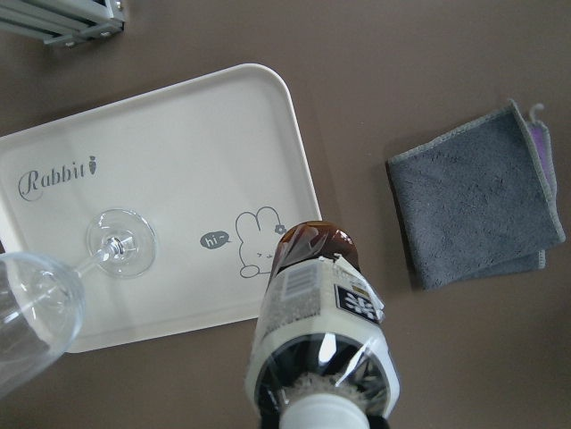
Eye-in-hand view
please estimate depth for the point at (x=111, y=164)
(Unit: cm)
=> 38.2 cm
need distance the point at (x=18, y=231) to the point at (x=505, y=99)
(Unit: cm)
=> 46.2 cm
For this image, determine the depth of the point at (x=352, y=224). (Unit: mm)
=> 373 mm
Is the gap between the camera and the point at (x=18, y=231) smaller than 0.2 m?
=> nope
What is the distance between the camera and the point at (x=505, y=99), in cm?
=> 33.6 cm
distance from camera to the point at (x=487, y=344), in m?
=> 0.387 m
